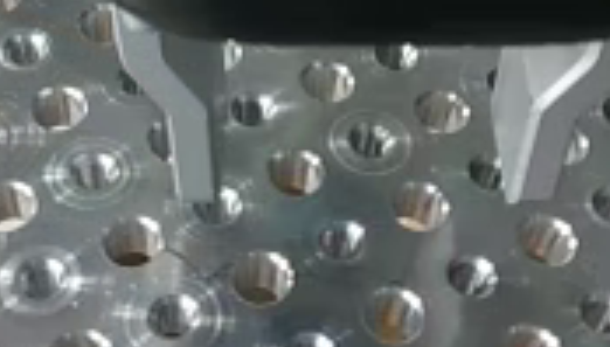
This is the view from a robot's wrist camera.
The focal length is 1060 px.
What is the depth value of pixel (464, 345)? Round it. 6 inches
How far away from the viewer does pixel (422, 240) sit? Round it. 6 inches
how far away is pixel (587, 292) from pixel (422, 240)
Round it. 1 inch
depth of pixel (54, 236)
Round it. 6 inches
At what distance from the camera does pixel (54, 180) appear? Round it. 6 inches
